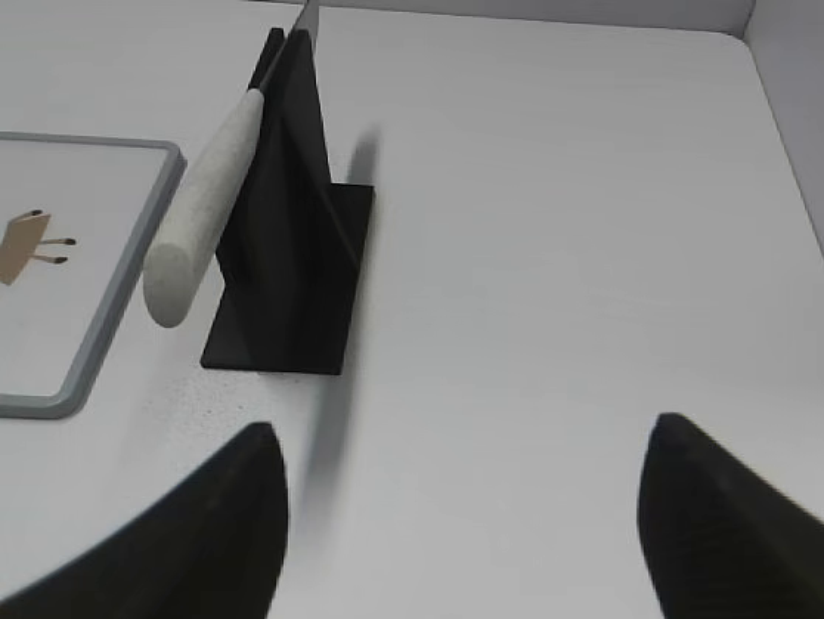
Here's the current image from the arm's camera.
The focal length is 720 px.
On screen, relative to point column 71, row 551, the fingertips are higher.
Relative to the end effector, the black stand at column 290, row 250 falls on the left.
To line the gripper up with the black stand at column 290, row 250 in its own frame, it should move 9 cm to the left and 5 cm down.
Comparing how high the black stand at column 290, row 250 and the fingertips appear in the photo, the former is higher.
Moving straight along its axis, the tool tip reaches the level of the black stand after 28 cm.
